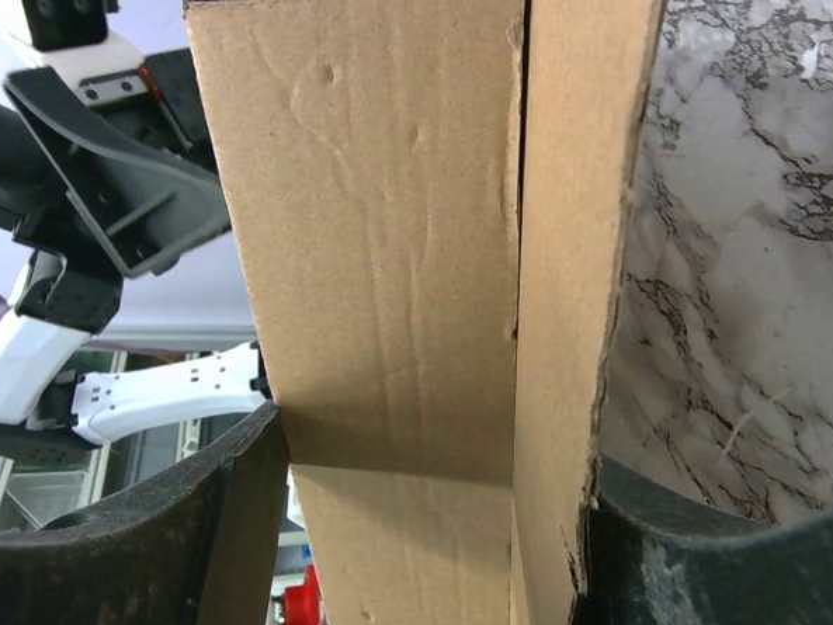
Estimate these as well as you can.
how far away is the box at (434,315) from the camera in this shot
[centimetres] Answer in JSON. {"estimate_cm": 10.6}
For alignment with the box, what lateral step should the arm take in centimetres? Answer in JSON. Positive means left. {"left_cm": -0.8}
